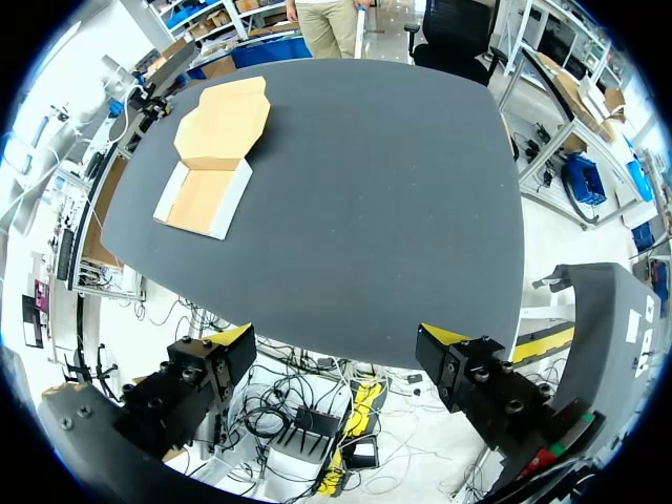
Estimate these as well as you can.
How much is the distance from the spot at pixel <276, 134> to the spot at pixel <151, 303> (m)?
1.609 m

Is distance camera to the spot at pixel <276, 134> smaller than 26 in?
Yes

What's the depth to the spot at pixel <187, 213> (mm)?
375 mm

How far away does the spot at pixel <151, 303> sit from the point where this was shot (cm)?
117.5 cm

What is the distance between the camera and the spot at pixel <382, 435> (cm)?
82.8 cm

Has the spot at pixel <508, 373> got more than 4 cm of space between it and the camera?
Yes

